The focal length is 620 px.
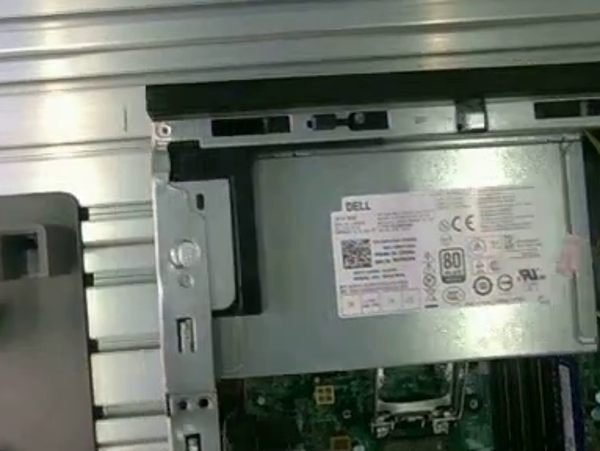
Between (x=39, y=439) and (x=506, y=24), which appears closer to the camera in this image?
(x=39, y=439)

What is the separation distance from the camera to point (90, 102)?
363 mm

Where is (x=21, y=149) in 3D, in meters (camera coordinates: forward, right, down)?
(0.356, -0.168, -0.046)

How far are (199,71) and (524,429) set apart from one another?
0.931 ft

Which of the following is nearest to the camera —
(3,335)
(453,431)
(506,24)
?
(3,335)

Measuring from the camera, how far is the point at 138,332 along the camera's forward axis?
0.37 meters

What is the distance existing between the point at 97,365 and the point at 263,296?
187 millimetres

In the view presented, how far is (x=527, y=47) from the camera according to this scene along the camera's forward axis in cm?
40.7

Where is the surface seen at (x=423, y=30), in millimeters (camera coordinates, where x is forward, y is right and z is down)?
(396, 76, -122)

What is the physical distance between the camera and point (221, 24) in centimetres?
37.6

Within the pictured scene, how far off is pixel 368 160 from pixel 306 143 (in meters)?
0.03

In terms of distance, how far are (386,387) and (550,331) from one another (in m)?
0.15

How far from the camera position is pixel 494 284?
23.2 centimetres

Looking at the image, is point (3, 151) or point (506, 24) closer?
point (3, 151)

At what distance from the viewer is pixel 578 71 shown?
223 mm

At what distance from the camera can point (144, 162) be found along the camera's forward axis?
368mm

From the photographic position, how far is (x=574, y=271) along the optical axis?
9.32 inches

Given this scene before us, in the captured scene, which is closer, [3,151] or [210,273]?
[210,273]

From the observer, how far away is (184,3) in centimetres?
37.3

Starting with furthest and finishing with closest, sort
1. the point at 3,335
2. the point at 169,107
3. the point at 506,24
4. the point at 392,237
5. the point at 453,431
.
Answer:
the point at 506,24, the point at 453,431, the point at 3,335, the point at 392,237, the point at 169,107

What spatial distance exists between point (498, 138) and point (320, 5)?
7.72 inches

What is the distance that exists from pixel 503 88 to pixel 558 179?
0.135 ft

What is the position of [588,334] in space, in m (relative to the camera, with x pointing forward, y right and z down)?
(0.238, 0.102, 0.039)
